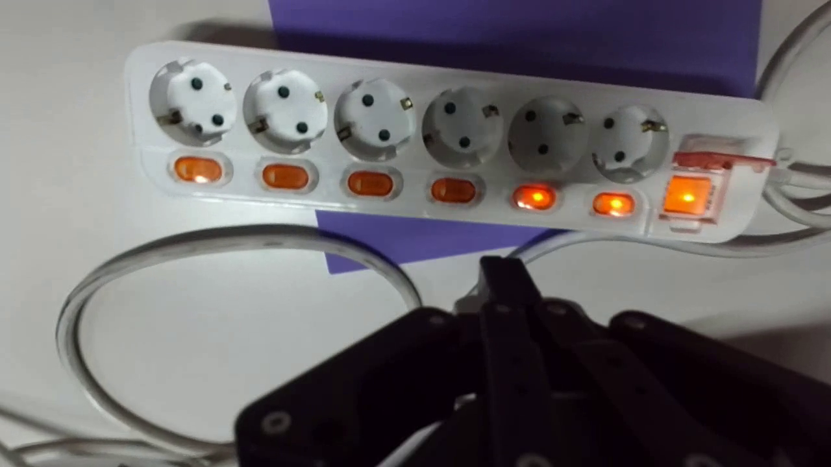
Which word wrongly describes where the main switch at (687,196) is relative to the adapter, right or left?
left
In Hebrew reading order, which of the main switch at (687,196) or the adapter would be read first?
the main switch
